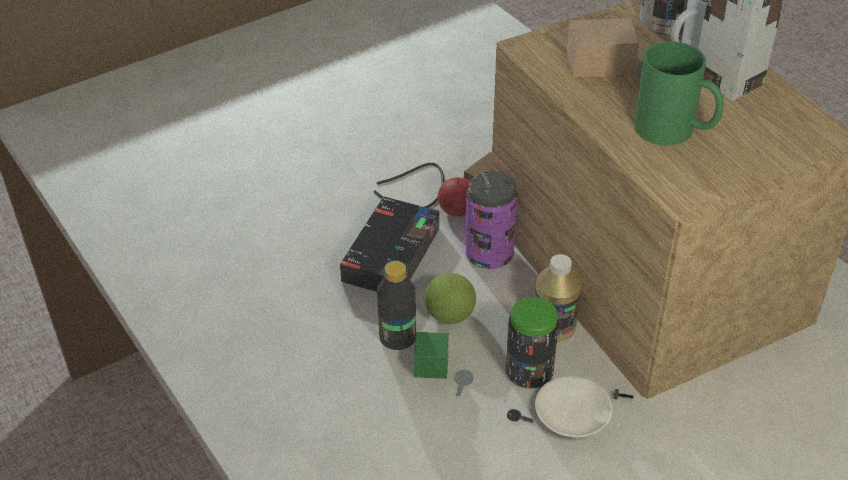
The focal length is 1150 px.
Query: What distance separates the spot at x=521, y=221 from the camera (metres)?
Result: About 1.80 meters.
Query: The mug @ x=673, y=94 and the spot at x=502, y=268: distance (metres)?
Result: About 0.47 meters.
Query: What distance separates the bottle @ x=396, y=308 from the camera (metres)?
Result: About 1.63 meters.
Query: Camera distance of the spot at x=299, y=213 (metres)?
Result: About 1.91 meters.
Query: Is the spot at x=502, y=268 or is the mug @ x=673, y=94 the farther one from the camera?
Result: The spot at x=502, y=268.
Query: What is the Euclidean distance between the jar @ x=490, y=220 and the bottle @ x=396, y=308 (metres)?
Result: About 0.22 meters.
